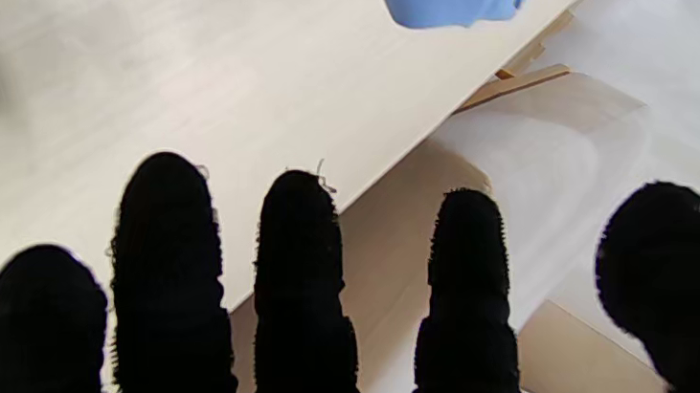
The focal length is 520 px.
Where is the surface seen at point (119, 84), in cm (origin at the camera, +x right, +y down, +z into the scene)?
(-7.2, -3.5, 16.2)

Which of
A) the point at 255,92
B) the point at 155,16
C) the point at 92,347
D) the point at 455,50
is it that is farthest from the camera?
the point at 455,50

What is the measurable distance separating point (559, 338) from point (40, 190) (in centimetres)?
39.5

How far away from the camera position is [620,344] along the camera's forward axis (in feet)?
1.395

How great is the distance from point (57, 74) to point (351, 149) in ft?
0.715

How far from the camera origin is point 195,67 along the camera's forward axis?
184 millimetres

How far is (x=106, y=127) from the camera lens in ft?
0.555

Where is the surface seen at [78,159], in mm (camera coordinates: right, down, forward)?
(-88, -12, 168)

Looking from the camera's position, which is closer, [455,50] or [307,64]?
[307,64]

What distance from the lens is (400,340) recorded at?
401 millimetres

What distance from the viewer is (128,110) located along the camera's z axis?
0.172m

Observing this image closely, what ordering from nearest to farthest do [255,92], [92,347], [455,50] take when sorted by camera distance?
[92,347] → [255,92] → [455,50]

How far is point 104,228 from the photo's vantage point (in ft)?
0.658

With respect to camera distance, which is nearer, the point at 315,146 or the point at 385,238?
the point at 315,146

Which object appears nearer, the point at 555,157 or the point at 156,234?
the point at 156,234

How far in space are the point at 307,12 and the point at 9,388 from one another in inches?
7.12

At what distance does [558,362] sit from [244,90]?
13.38 inches

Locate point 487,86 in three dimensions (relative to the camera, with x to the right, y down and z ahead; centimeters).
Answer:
(15.6, -12.5, 59.6)

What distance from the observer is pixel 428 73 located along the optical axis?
0.364 meters

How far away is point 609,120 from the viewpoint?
0.574 m

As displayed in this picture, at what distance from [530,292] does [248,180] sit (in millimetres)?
286

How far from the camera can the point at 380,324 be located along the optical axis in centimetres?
40.7

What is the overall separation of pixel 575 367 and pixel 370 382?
6.57 inches
